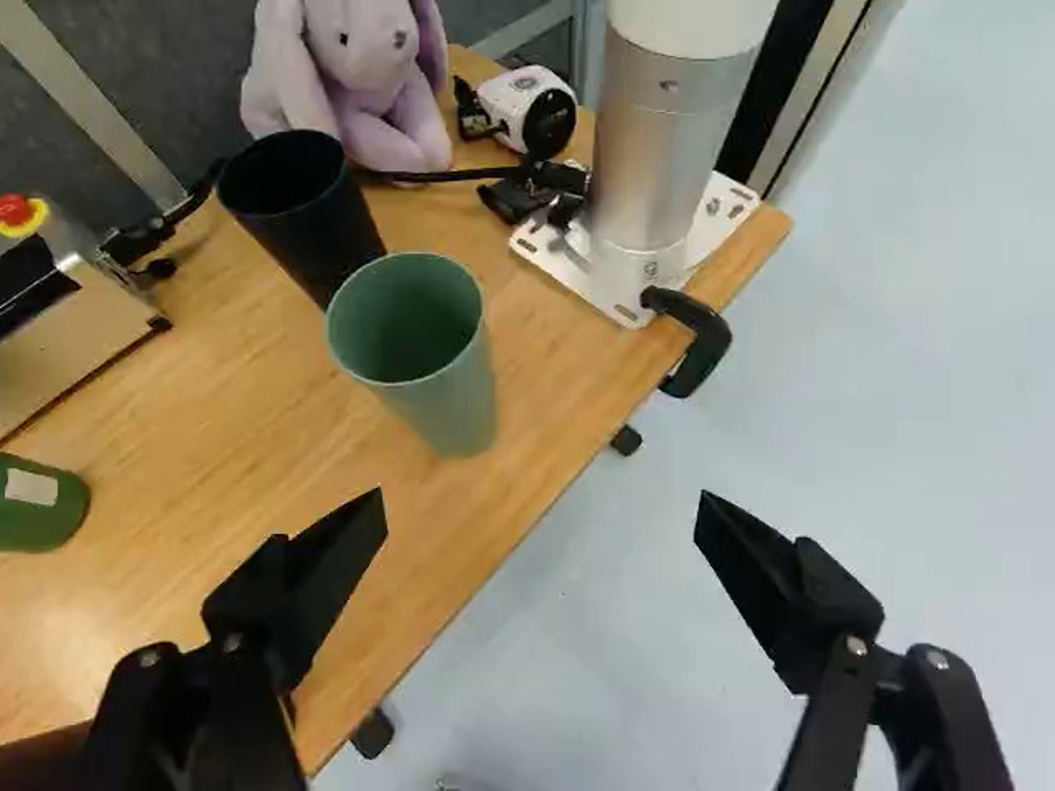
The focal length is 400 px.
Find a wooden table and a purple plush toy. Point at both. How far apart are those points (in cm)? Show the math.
Wooden table: pixel (216, 379), depth ≈ 39.6 cm
Purple plush toy: pixel (356, 73), depth ≈ 38.0 cm
Gap in the image plane ≈ 33.2 cm
Depth gap = 39.6 − 38.0 = 1.6 cm
Total distance = √(gap in the image plane² + depth gap²) = √(33.2² + 1.6²) = 33.2 cm
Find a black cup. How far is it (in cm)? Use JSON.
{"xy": [304, 213], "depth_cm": 25.6}
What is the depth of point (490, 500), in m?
0.345
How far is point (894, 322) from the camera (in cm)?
125.3
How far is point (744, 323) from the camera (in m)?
1.254
